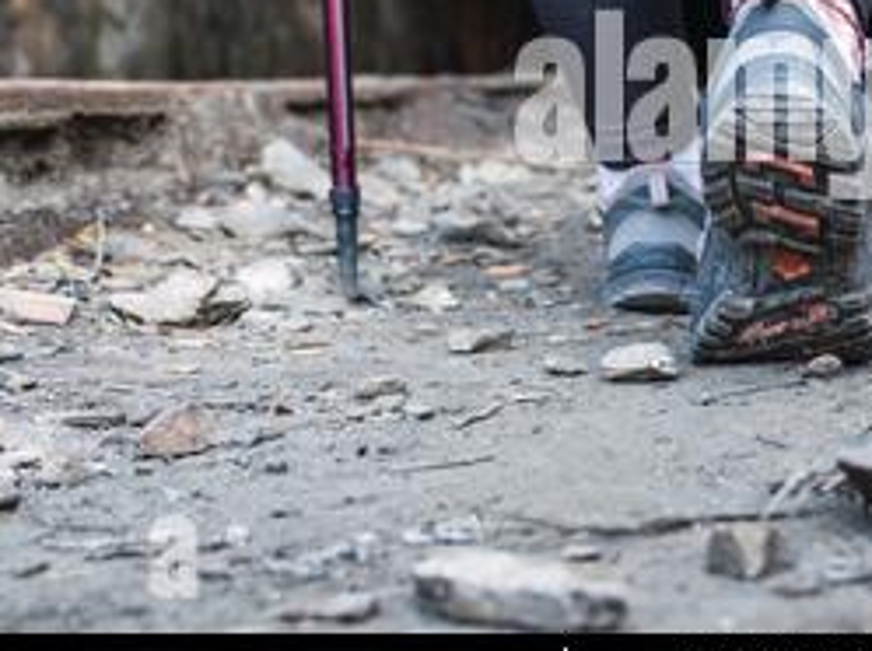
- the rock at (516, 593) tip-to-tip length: 0.09 m
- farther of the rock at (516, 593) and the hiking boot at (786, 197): the hiking boot
